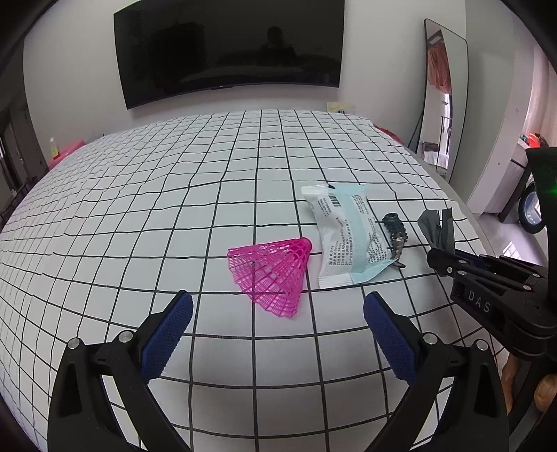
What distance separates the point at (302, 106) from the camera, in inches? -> The range from the camera to the point at (302, 106) is 46.3 inches.
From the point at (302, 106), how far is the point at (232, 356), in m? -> The point at (302, 106) and the point at (232, 356) are 1.383 meters apart.
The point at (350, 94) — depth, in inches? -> In camera coordinates, the point at (350, 94) has a depth of 43.1 inches.
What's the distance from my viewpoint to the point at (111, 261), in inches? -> In this image, the depth of the point at (111, 261) is roughly 7.3 inches.
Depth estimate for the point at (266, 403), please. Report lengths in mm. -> The point at (266, 403) has a depth from the camera of 110 millimeters.
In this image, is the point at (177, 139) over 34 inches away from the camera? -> No
